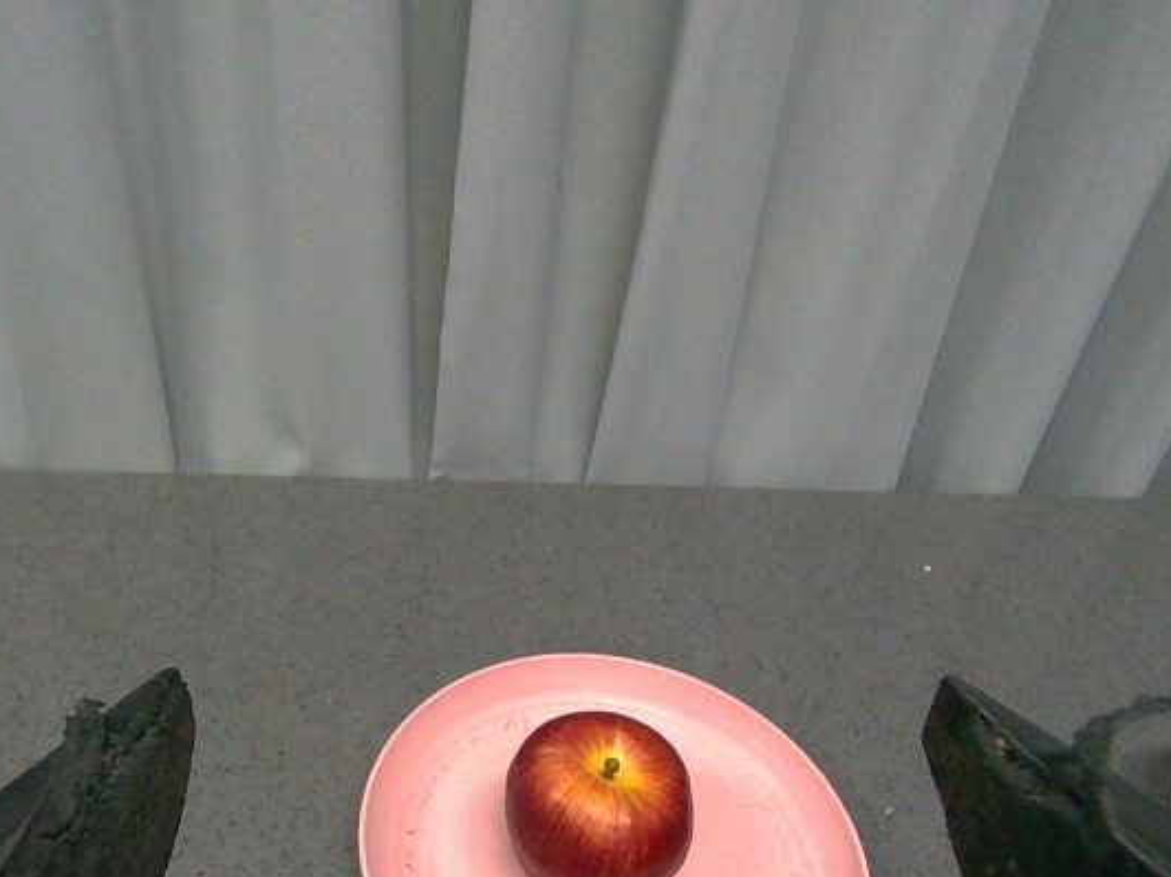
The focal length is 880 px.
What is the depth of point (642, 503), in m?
0.693
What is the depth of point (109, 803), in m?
0.078
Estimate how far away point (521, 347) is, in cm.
64.3
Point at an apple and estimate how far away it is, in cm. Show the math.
Location: (596, 783)
Edge pixels: (506, 815), (691, 815)
Apparent size = 691 - 506 = 185 px
Physical size: about 7.6 cm
Distance = focal length * physical size / apparent size = 880 * 7.6 / 185 = 36.2 cm
